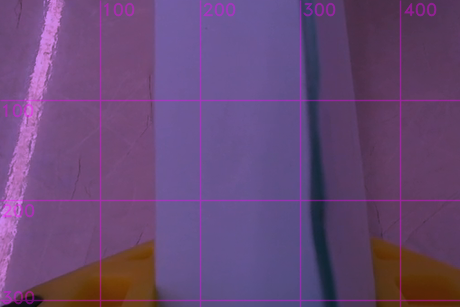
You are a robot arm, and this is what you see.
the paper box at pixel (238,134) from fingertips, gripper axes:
0.01 m left, 0.04 m up, 0.01 m back.
